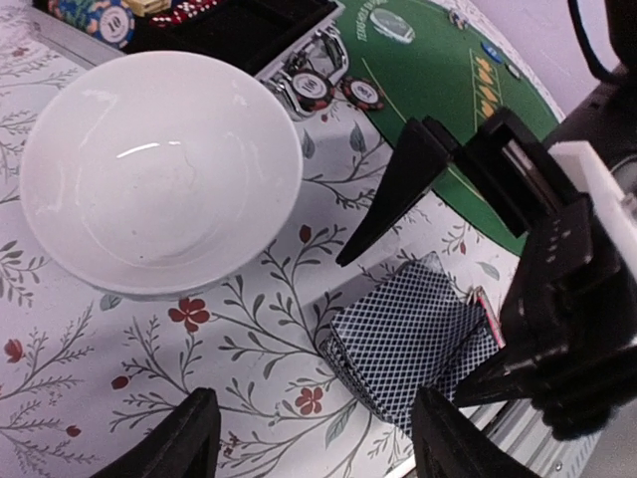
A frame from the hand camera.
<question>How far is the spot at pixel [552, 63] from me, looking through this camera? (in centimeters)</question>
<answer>57 cm</answer>
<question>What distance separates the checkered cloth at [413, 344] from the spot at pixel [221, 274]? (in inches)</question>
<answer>4 in</answer>
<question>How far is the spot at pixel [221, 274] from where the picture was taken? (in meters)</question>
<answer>0.11 m</answer>
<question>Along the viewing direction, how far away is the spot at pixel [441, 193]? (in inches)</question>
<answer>10 in</answer>
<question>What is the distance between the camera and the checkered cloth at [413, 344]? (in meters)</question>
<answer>0.17 m</answer>
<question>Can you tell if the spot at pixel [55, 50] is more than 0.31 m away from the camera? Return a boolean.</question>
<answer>false</answer>
